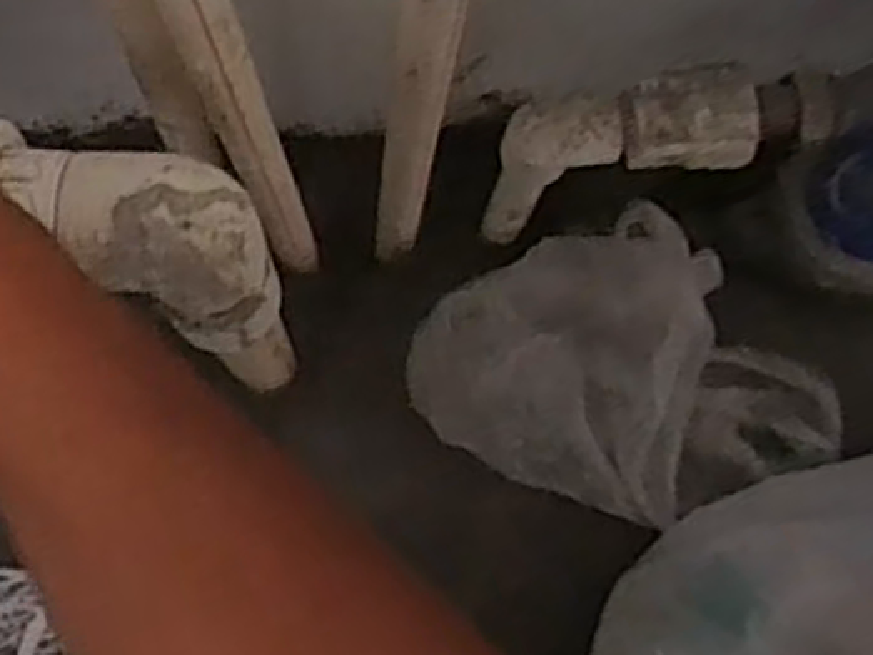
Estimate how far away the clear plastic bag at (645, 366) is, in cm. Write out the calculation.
Opposite edges: (412, 407), (724, 274)
Actual size ≈ 16.0 cm
Size in pixels = √((724 − 412)² + (407 − 274)²) = 339 px
Focal length ≈ 1170 px
Distance = focal length × actual size / size in pixels = 1170 × 16.0 / 339 = 55.2 cm
